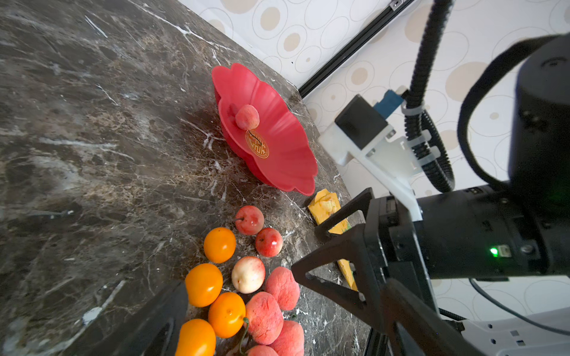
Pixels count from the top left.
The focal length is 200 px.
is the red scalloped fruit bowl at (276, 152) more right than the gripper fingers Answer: nope
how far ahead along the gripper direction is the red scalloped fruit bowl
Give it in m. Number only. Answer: 0.337
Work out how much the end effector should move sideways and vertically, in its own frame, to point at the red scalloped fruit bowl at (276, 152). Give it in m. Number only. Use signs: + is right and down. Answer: -0.013, 0.059
